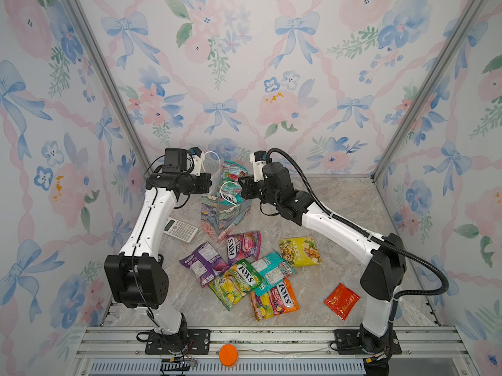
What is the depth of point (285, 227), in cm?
103.7
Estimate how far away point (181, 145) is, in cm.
112.2
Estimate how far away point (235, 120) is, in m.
1.029
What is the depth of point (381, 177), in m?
1.233
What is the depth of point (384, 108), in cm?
98.2
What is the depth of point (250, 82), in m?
0.908
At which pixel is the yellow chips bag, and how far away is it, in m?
(301, 251), 0.941 m
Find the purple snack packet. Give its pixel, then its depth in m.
(205, 263), 0.891 m
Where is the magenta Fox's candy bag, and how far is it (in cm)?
(244, 245), 92.7 cm
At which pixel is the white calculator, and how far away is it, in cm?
(176, 228), 100.8 cm
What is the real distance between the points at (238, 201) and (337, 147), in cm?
62.5
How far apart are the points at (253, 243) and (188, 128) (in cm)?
59.0
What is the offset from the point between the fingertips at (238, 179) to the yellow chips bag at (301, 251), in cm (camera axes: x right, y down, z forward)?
24.5, 27.7, 14.5
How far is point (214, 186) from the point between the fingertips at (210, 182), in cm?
3.9
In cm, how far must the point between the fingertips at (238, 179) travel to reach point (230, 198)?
7.5
